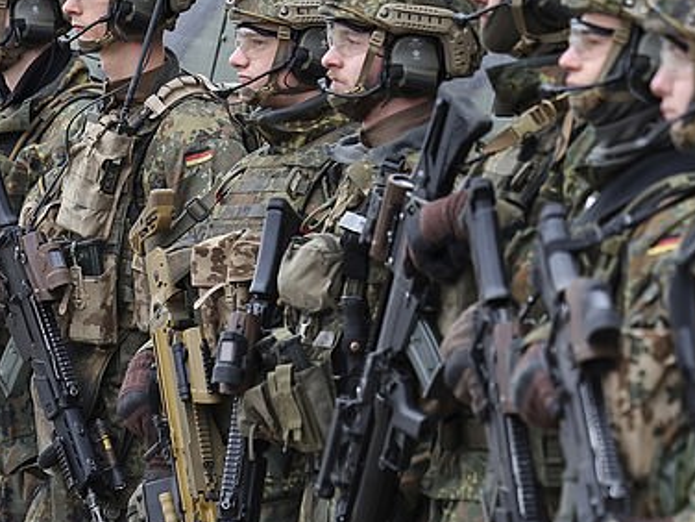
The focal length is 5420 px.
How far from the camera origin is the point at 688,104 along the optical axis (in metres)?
10.1

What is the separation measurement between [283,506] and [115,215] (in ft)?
6.01

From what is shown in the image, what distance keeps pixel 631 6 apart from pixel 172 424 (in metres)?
4.03

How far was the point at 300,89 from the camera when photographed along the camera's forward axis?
14757 mm

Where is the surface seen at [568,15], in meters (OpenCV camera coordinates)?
(0.51, -0.57, 12.56)

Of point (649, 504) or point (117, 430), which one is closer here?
point (649, 504)

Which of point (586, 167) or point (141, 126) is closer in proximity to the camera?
point (586, 167)

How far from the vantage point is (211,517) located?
47.5 ft

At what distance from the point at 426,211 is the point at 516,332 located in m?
0.97

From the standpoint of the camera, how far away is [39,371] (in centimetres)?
1627

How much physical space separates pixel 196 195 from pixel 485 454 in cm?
373

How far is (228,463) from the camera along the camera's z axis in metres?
14.1

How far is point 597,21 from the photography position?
1105 cm

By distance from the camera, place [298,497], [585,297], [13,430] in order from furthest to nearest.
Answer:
[13,430], [298,497], [585,297]

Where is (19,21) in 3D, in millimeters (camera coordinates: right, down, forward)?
(-1072, -782, 17705)

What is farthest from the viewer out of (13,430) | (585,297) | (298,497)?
(13,430)

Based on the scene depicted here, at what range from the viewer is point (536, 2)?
1263 cm

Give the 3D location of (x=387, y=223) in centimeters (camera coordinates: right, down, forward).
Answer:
(9, -9, 1264)

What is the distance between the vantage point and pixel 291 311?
13.6m

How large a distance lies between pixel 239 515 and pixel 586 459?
13.4 feet

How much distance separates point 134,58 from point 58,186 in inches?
17.8

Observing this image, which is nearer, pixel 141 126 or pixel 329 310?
pixel 329 310

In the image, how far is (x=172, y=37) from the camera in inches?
816
